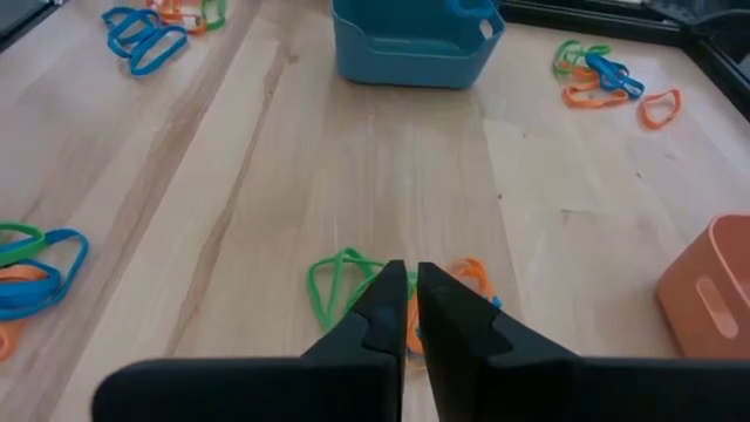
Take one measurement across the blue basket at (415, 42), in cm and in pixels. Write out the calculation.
Real size ≈ 13.7 cm
Edges: (336, 44), (495, 44)
Size in the image = 495 - 336 = 159 px
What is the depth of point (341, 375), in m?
0.03
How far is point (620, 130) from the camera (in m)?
0.36
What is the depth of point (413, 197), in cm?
27.5
